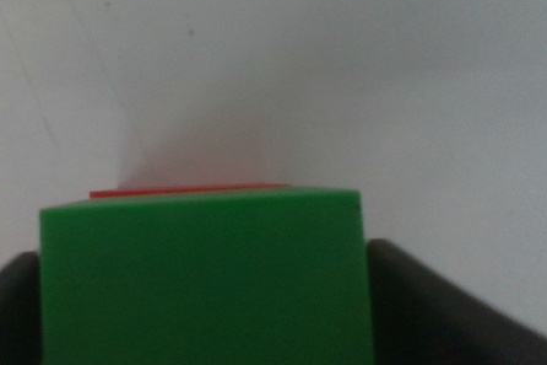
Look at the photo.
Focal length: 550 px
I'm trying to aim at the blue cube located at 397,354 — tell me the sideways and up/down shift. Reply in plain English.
I don't see a blue cube.

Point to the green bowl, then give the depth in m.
This image doesn't seem to have a green bowl in it.

